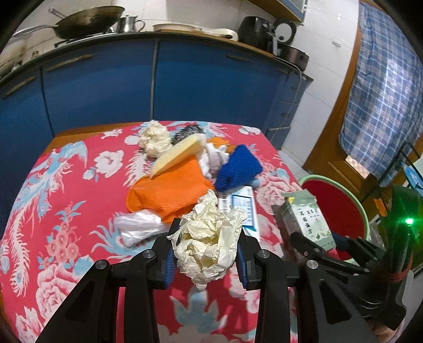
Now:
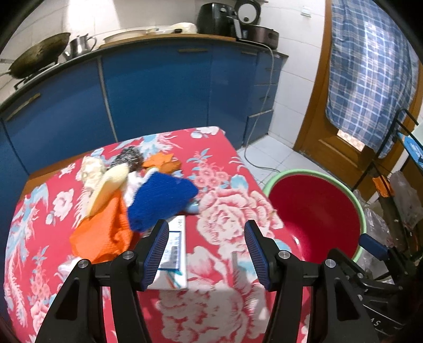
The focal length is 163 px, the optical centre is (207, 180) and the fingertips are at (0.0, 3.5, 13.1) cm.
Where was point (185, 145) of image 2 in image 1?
[236, 137]
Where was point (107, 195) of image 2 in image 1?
[183, 158]
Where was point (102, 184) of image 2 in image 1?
[187, 145]
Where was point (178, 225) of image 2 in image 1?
[247, 193]
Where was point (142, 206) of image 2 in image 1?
[235, 166]
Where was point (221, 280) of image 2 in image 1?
[278, 242]
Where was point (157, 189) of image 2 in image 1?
[247, 157]
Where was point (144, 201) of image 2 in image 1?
[237, 163]
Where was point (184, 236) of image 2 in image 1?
[254, 202]
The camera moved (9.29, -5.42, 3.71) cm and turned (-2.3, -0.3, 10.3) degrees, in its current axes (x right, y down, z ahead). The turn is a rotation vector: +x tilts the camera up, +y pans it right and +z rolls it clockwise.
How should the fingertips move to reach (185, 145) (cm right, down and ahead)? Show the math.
Same point in image 1: (236, 137)
Lens distortion: small
Corrected for the turn = (236, 137) rotated by (2.3, 0.3, -10.3) degrees = (228, 125)
Parallax in x = 228 - 185 = 43 px
Pixels from centre = 228 - 207 = 21 px
Depth = (focal length × move right - pixels from centre × move ahead) / parallax = (163 × 9.29 - 21 × 3.71) / 43 = (1514.27 - 77.91) / 43 = 1436.36 / 43 = 33.4 cm
Right of the camera ≈ -4.6 cm
Down from the camera ≈ -7.3 cm
Offset = (right, down, depth) - fingertips = (-4.6, -7.3, 33.4) - (0.0, 3.5, 13.1) = (-4.6, -10.8, 20.3) cm
Is that point where the fingertips would close? no
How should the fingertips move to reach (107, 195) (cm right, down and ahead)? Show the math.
Same point in image 1: (183, 158)
Lens distortion: too large to triangulate
Depth by eye ≈ 17.4 cm
Right of the camera ≈ -12.5 cm
Down from the camera ≈ 1.9 cm
Offset = (right, down, depth) - fingertips = (-12.5, 1.9, 17.4) - (0.0, 3.5, 13.1) = (-12.5, -1.6, 4.3) cm
Is that point where the fingertips would close? no
